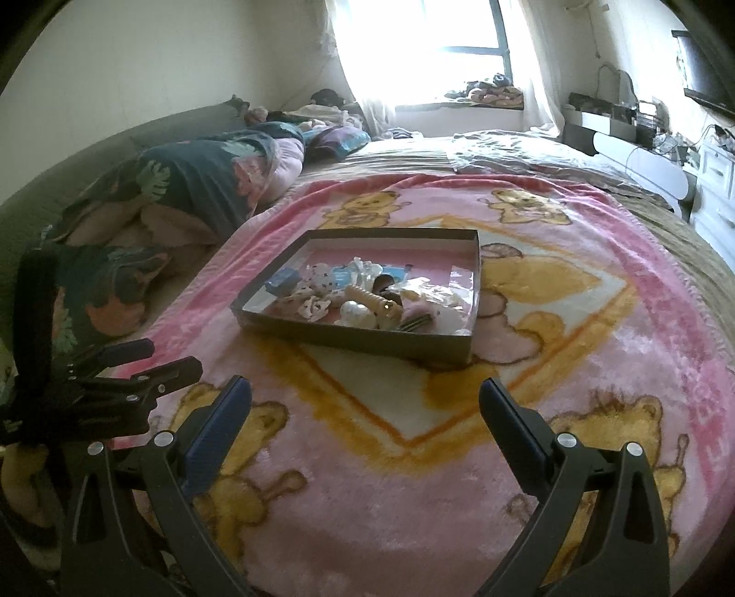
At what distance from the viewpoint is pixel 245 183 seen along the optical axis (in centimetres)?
61.0

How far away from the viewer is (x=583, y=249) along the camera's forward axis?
369mm

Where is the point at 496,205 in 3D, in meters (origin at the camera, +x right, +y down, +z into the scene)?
(0.288, -0.209, 0.542)

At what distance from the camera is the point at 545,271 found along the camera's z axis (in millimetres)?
348

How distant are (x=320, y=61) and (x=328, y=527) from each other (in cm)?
321.7

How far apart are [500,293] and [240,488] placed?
36.0 cm

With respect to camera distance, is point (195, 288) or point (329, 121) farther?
point (329, 121)

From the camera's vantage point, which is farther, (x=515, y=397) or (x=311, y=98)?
(x=311, y=98)

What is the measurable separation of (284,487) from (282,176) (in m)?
0.88

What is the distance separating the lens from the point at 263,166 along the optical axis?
0.65 meters

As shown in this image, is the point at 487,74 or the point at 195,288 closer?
the point at 195,288

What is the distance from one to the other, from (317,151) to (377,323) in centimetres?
122.9

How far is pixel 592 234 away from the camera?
39.1cm

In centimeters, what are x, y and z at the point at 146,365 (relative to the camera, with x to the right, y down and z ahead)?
(-34.3, 10.0, 33.7)

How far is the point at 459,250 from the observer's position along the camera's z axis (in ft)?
1.36

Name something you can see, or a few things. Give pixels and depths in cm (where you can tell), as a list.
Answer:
- pearl clip [356, 312]: 29.3 cm
- small blue box [282, 280]: 35.2 cm
- shallow dark cardboard box [348, 337]: 28.6 cm
- bright window [413, 41]

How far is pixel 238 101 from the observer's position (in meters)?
1.63

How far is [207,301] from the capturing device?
1.499ft
